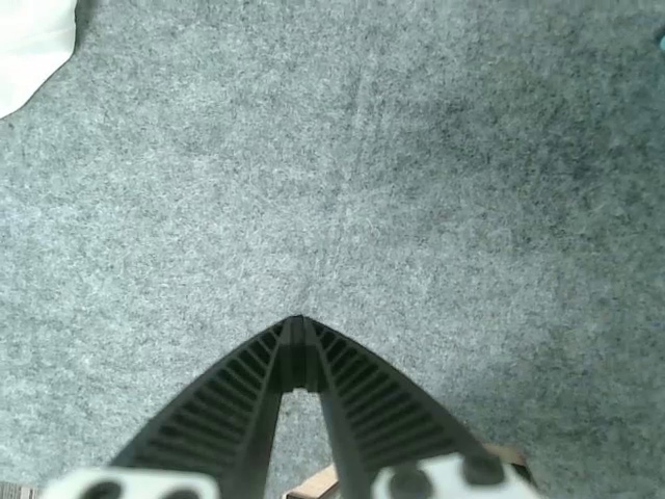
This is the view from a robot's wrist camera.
The image puts the surface at (255, 344) at a depth of 11.5 centimeters.
The image puts the white shirt at pixel (32, 43) at a depth of 18.1 centimeters.
The image puts the surface at (103, 282) at a depth of 22.1 centimeters.
